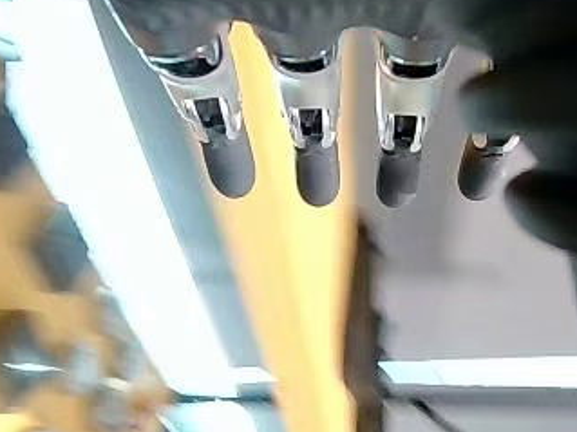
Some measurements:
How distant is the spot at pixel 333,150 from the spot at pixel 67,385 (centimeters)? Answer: 95
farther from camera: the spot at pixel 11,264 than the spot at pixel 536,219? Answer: yes
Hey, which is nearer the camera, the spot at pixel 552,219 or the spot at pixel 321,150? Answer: spot at pixel 552,219
